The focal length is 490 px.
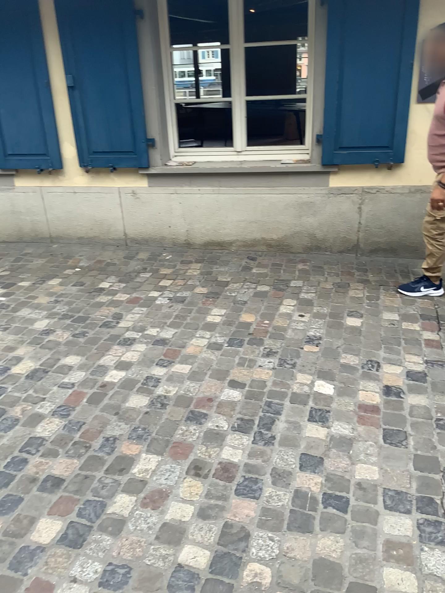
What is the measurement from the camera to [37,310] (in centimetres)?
318

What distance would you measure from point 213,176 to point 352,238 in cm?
119

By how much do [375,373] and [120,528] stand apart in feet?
4.55

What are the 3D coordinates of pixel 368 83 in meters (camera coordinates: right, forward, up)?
(1.00, 3.34, 1.40)

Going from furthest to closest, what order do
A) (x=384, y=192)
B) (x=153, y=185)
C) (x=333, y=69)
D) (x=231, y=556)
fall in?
1. (x=153, y=185)
2. (x=384, y=192)
3. (x=333, y=69)
4. (x=231, y=556)

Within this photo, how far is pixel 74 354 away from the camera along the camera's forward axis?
105 inches

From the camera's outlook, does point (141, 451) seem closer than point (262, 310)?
Yes

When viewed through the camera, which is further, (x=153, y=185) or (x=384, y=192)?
(x=153, y=185)

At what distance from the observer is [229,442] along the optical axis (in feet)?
6.61

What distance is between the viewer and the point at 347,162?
3588mm

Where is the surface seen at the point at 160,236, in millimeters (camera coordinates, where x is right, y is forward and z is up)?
(-519, 4160, 453)

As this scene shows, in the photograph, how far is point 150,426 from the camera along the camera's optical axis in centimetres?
212

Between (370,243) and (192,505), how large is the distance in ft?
8.76

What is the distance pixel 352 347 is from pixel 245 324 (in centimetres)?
63

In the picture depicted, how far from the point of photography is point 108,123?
12.4 feet

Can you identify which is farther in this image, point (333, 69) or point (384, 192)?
point (384, 192)

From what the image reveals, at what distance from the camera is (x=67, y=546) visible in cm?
160

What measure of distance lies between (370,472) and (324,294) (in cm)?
155

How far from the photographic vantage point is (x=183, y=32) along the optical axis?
3598 mm

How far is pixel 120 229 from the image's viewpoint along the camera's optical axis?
4.16 metres

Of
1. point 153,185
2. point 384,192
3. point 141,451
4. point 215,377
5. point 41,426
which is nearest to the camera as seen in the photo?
point 141,451

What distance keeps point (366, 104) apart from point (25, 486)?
10.1 ft

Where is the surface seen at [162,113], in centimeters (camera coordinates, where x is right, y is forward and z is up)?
(-46, 381, 136)
